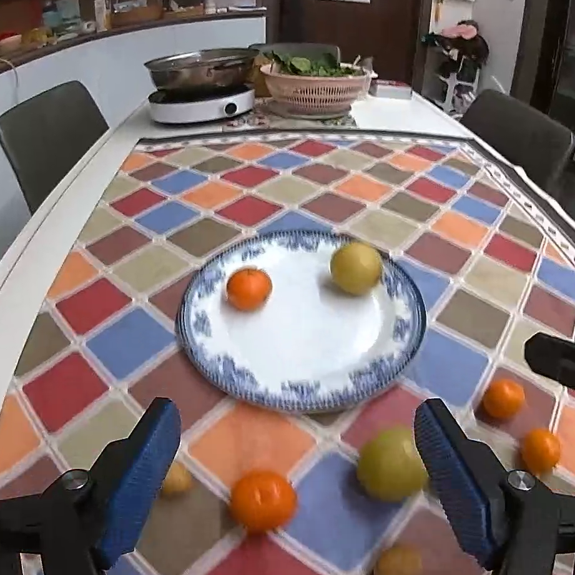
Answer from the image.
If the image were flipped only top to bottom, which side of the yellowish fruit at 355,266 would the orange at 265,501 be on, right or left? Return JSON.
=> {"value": "left"}
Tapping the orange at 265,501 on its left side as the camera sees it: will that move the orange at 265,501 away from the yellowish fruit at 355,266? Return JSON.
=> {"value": "no"}
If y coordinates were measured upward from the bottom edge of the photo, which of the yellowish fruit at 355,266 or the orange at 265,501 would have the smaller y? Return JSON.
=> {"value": "the orange"}
